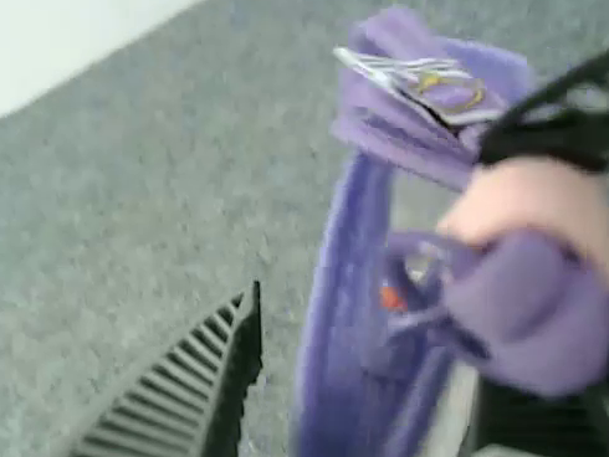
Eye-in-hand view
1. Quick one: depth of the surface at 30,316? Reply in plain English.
About 38.2cm.
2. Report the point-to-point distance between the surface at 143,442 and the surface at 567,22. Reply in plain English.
That's roughly 41.3cm.
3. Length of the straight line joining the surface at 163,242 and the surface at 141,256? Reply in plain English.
Roughly 1.7cm.
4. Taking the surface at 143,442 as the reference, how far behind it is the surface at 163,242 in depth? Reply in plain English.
I'd say 30.2cm.
